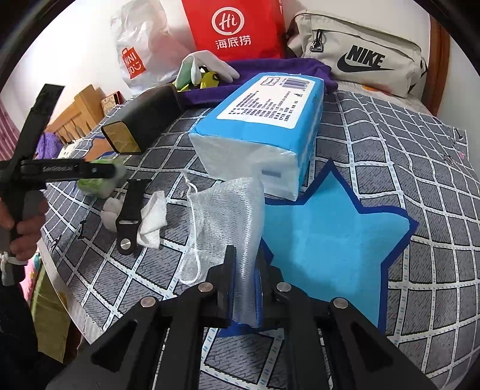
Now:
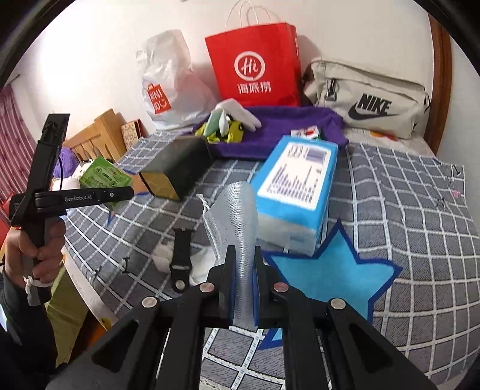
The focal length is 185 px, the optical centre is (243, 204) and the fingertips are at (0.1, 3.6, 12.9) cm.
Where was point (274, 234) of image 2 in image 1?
[240, 166]
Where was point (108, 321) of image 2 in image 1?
[64, 295]
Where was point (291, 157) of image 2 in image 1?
[264, 85]
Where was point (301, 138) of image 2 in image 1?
[279, 73]
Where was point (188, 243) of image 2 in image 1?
[142, 195]
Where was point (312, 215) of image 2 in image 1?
[289, 135]
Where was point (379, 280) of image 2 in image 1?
[392, 236]
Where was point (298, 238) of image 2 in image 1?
[274, 172]
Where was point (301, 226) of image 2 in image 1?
[275, 149]
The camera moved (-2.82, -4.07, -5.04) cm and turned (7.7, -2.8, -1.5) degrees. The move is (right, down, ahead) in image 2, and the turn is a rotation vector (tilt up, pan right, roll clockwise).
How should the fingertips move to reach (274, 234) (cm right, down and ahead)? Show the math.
In image 1: (240, 166)
Lens distortion: small
Corrected for the turn = (240, 166) rotated by (-7.7, 2.8, 1.5) degrees = (250, 191)
Parallax in y = 191 − 234 = -43 px
Pixels from centre = 191 − 204 = -13 px
Depth = (focal length × move down − pixels from centre × move ahead) ÷ parallax = (185 × (-4.07) − (-13) × (-5.04)) ÷ (-43) = (-752.95 − 65.52) ÷ (-43) = -818.47 ÷ (-43) = 19.0 cm
Right of the camera = (x − centre x) × depth ÷ focal length = (274 − 243) × 19.0 ÷ 185 = 3.2 cm
Down from the camera = (y − centre y) × depth ÷ focal length = (234 − 204) × 19.0 ÷ 185 = 3.1 cm
Offset = (right, down, depth) − fingertips = (3.2, 3.1, 19.0) − (0.1, 3.6, 12.9) = (3.1, -0.5, 6.1) cm
Would the fingertips close on that exact spot? no
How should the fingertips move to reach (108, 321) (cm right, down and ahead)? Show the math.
In image 1: (64, 295)
Lens distortion: too large to triangulate
Depth by eye ≈ 15.8 cm
Right of the camera ≈ -18.0 cm
Down from the camera ≈ 15.6 cm
Offset = (right, down, depth) − fingertips = (-18.0, 15.6, 15.8) − (0.1, 3.6, 12.9) = (-18.1, 12.0, 2.9) cm
Would the fingertips close on that exact spot? no
